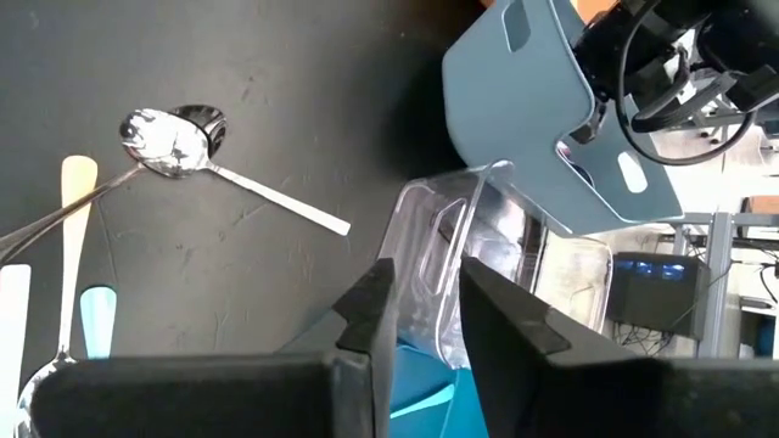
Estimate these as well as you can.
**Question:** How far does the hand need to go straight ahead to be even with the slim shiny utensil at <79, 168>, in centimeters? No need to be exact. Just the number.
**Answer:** 13

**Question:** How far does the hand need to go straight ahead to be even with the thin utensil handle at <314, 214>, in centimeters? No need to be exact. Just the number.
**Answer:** 21

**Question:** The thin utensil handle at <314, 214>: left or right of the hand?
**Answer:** left

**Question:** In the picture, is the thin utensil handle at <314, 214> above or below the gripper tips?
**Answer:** above

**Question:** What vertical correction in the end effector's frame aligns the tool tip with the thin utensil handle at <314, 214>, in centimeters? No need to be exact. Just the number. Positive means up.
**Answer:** -6

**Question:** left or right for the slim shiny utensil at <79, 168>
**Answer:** left

